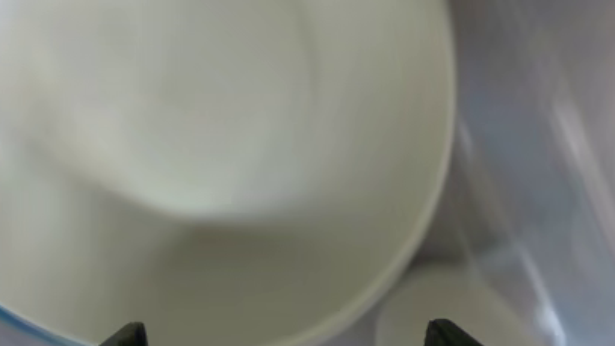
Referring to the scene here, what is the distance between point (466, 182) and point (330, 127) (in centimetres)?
7.3

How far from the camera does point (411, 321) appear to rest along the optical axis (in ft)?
0.839

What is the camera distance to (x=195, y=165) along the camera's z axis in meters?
0.214

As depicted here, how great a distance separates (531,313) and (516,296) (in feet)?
0.043

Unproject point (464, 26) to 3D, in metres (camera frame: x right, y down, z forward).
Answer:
(0.067, -0.063, 0.213)

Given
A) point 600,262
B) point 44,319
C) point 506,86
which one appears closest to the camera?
point 44,319

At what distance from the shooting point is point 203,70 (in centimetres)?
20.9

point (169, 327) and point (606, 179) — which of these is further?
point (606, 179)

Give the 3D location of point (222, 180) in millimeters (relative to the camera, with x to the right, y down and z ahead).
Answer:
(-37, 3, 214)

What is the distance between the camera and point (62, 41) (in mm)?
201

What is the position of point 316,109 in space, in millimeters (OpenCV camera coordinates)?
(4, -27, 209)

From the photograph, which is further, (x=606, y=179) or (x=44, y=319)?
(x=606, y=179)

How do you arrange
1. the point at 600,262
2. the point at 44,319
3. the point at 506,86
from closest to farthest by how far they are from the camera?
1. the point at 44,319
2. the point at 506,86
3. the point at 600,262

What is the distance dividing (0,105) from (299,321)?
14.9 centimetres

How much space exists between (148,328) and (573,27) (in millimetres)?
218

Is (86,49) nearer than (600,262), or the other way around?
(86,49)

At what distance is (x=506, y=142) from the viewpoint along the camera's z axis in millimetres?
227

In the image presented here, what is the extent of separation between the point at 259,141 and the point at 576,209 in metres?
0.154

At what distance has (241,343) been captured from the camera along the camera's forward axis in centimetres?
18.6

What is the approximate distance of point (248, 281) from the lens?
20.2cm

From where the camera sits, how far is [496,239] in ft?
0.792

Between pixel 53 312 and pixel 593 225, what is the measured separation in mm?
247

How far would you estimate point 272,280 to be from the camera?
0.199 metres
